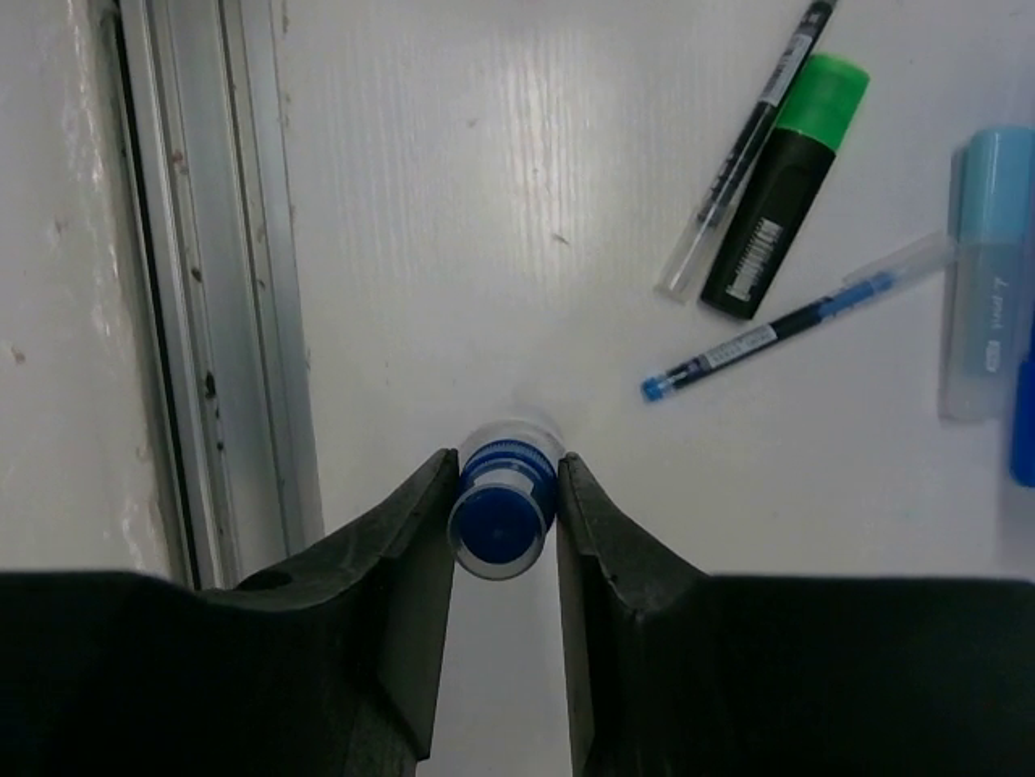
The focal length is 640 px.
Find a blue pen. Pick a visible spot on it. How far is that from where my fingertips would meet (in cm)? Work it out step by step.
Where the fingertips would meet: pixel (506, 465), depth ≈ 14.9 cm
Blue pen: pixel (929, 254), depth ≈ 26.7 cm
Ahead = object depth - fingertip depth = 26.7 - 14.9 = 11.8 cm
Right of the fingertips ≈ 17.5 cm
Down from the fingertips ≈ -7.4 cm
Straight-line distance = √(ahead² + right² + down²) = √(11.8² + 17.5² + (-7.4)²) = 22.4 cm
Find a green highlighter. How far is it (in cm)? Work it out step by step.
Pixel: (820, 106)
Opposite edges: (726, 313), (842, 60)
Size in pixels = √((842 - 726)² + (313 - 60)²) = 278 px
True size ≈ 10.6 cm
Distance from the camera = focal length · true size / size in pixels = 640 · 10.6 / 278 = 24.4 cm
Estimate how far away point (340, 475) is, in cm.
27.0
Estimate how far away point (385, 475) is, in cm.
27.1
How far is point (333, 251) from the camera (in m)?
0.260
